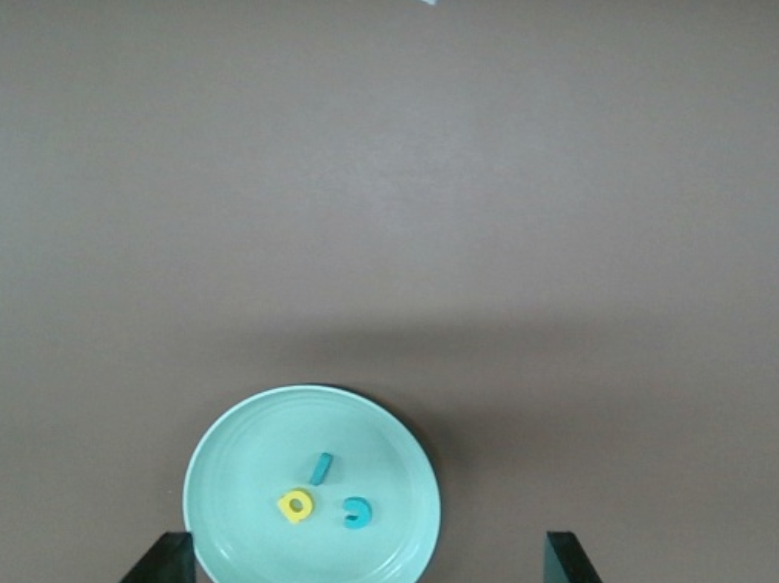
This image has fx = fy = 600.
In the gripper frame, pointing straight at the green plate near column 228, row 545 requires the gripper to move down.
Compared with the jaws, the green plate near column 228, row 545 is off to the left.
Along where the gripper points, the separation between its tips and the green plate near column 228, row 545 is 29.9 centimetres.
